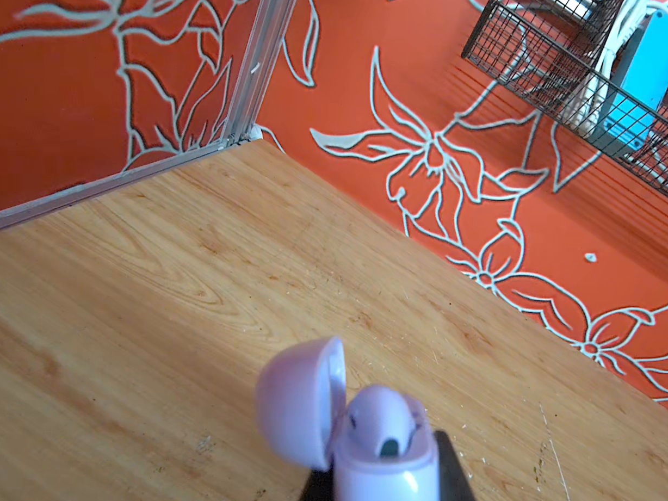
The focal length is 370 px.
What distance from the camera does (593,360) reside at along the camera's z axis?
590 millimetres

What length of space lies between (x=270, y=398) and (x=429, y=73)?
567mm

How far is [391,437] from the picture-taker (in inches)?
2.68

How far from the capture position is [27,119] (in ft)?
1.193

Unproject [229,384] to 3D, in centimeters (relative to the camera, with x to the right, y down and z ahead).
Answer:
(-8.0, 9.8, 30.3)

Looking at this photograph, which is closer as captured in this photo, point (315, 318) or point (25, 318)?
point (25, 318)

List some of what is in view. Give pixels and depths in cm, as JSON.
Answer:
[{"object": "lid", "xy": [300, 402], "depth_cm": 7.2}, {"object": "seated earbud", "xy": [382, 424], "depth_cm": 6.9}]

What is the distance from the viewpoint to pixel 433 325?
47.2 centimetres

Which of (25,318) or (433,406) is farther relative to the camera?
(433,406)

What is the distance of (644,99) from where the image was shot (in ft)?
1.186

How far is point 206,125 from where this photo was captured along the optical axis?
0.615m

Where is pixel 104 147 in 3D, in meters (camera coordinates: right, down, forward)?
(-0.259, -0.112, 0.458)

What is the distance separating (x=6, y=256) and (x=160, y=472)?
7.75 inches

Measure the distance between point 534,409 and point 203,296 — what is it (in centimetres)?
40.6

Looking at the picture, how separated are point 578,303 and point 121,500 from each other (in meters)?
0.670

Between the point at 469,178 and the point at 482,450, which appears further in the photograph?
the point at 469,178

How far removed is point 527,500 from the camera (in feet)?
1.085

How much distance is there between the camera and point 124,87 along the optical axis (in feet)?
1.425
